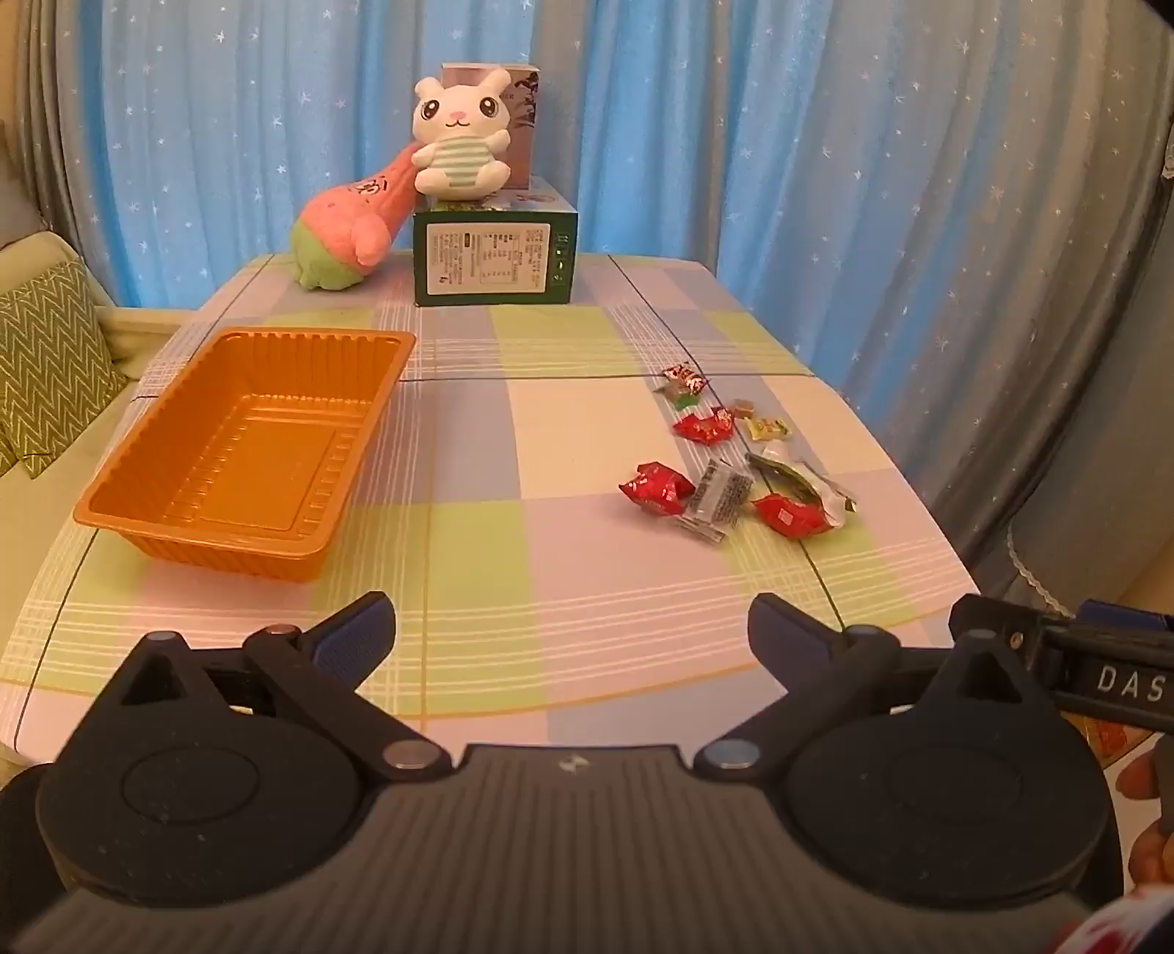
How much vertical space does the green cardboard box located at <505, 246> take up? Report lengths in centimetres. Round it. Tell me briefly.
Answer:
It stands 13 cm high.
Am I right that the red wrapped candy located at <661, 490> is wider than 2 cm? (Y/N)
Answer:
Y
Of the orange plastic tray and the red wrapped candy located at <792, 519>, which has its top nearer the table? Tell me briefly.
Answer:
The red wrapped candy is less tall.
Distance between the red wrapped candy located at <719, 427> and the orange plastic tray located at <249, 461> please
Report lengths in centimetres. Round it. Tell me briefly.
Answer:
About 43 cm.
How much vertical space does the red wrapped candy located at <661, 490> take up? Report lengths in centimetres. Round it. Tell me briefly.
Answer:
It's 3 cm tall.
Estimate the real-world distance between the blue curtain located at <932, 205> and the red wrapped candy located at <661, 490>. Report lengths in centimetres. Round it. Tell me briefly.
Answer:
My estimate is 92 cm.
